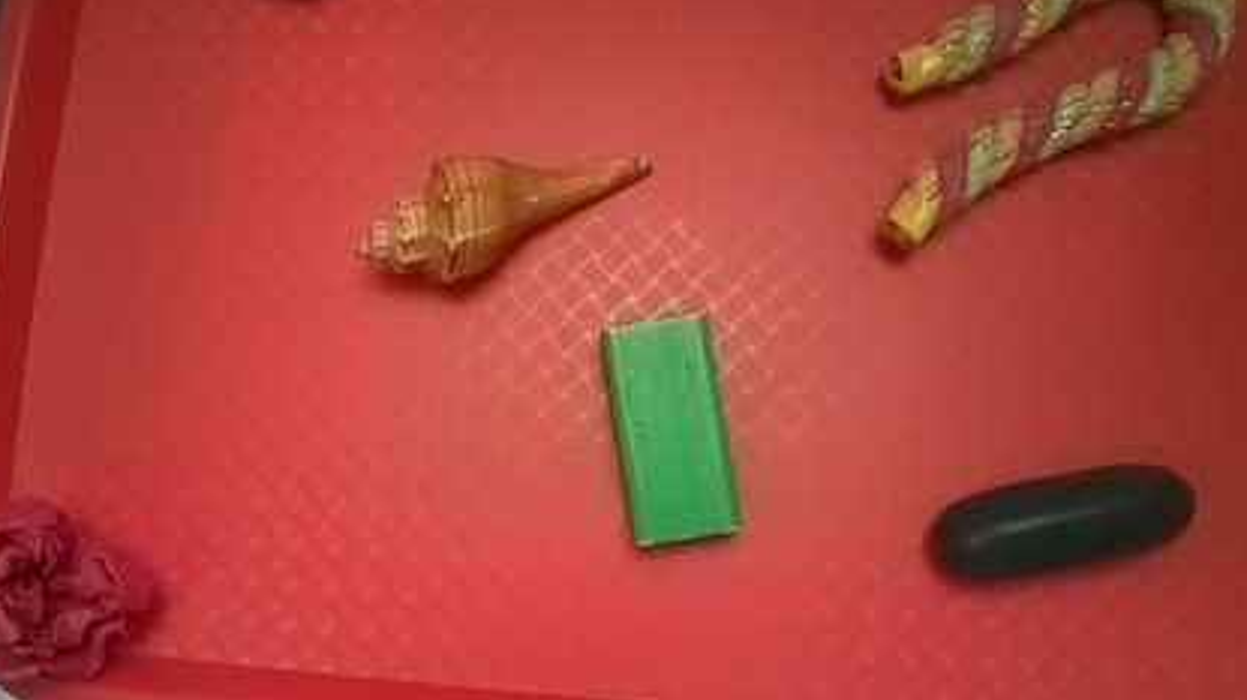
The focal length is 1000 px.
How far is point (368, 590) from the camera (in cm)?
28.5
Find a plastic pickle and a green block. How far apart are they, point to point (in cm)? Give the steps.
Plastic pickle: at (1062, 521), depth ≈ 26.5 cm
Green block: at (671, 431), depth ≈ 27.4 cm
Difference across the image ≈ 10.8 cm
Depth difference = 27.4 − 26.5 = 0.9 cm
Total distance = √(difference across the image² + depth difference²) = √(10.8² + 0.9²) = 10.8 cm
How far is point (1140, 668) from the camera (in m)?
0.276
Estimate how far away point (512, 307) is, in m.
0.291
